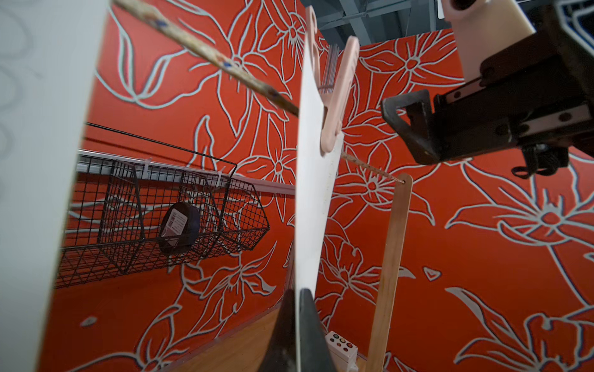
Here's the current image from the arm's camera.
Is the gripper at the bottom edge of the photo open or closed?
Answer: It looks closed, with its dark fingers pinched together.
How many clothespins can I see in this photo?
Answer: Just one.
what depth is the surface at (360, 52) at
(Unit: inches) Just the number.
Answer: 30.5
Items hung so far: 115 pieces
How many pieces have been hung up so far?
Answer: So far, 115 pieces have been hung.
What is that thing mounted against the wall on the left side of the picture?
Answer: It is a black wire basket.
In this picture, how far from the camera is the wooden posts at (390, 258)? (Unit: inches) Just the number.
Answer: 14.8
Could you tell me how far apart the wooden posts at (390, 258) and the surface at (209, 289) really are? (Unit: inches) Just the number.
Answer: 17.6
